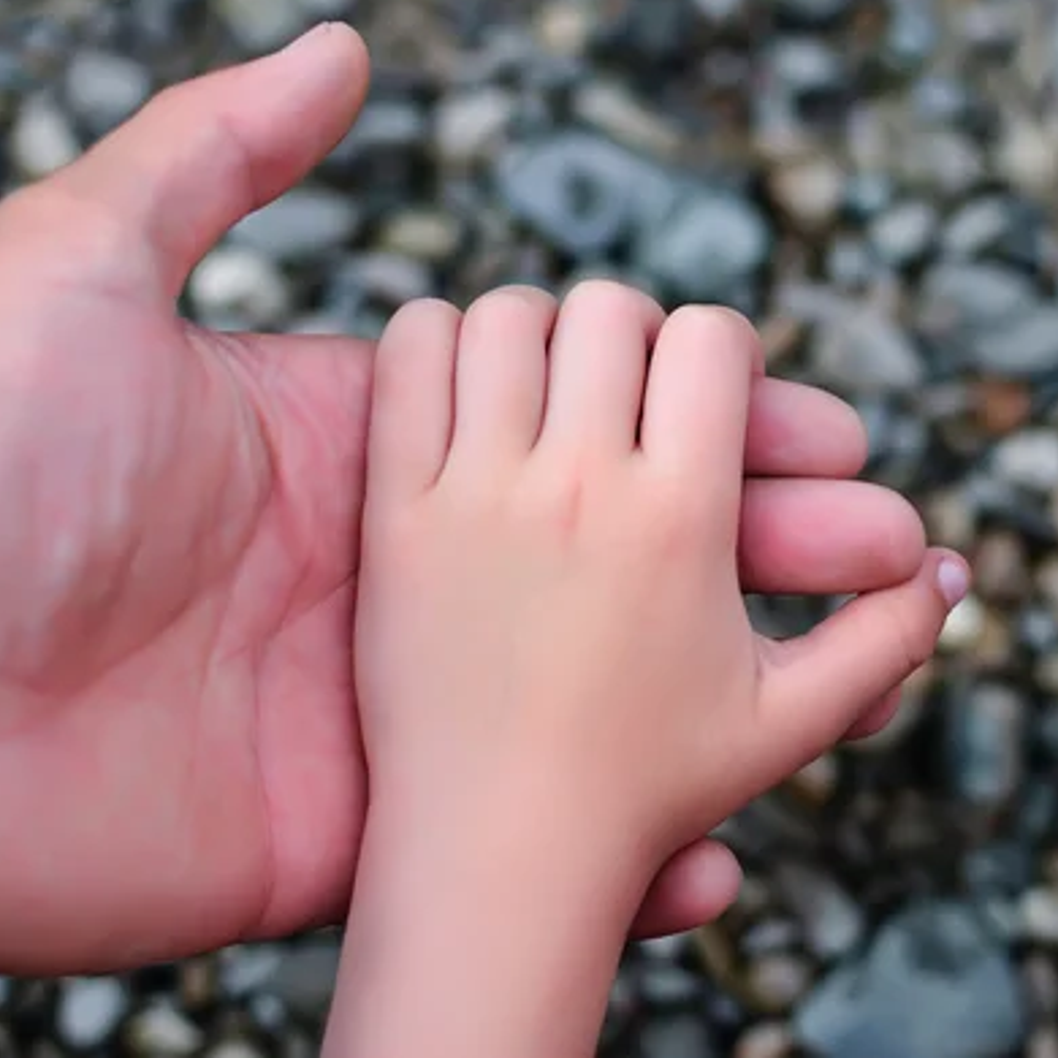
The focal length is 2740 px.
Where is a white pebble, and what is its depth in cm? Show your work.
Position in the image: (240, 286)
Endpoints: (196, 272), (288, 302)
Size in pixels = √((288 − 196)² + (302 − 272)²) = 97 px
Physical size ≈ 2.6 cm
Depth = focal length × physical size ÷ size in pixels = 2740 × 2.6 ÷ 97 = 73.4 cm
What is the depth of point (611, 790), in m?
0.554
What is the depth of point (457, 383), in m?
0.569
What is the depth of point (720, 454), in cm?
56.0
